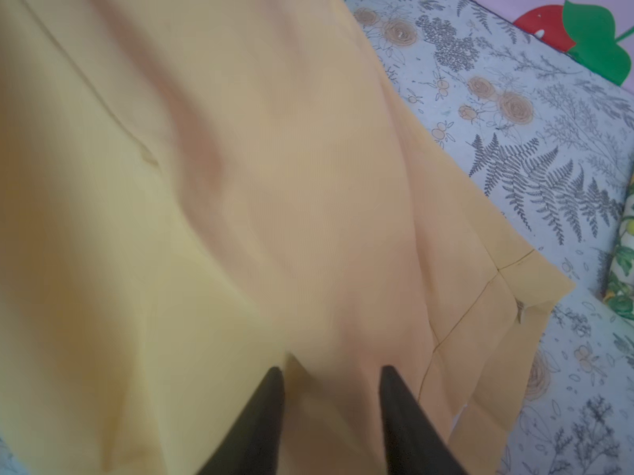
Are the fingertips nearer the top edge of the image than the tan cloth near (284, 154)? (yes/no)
no
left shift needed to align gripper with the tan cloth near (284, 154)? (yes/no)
yes
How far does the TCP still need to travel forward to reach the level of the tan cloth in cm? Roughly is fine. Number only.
6
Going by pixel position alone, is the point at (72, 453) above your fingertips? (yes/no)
no
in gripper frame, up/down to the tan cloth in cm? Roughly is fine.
up: 6
